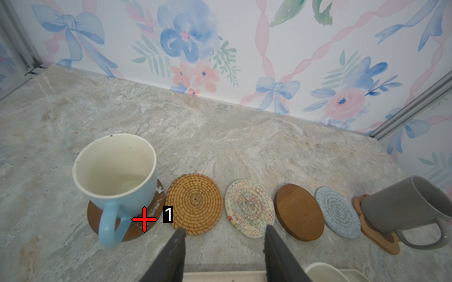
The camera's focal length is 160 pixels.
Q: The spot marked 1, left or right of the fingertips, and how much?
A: Left: 12.0 cm.
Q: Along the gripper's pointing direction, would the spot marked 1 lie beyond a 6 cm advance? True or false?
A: True.
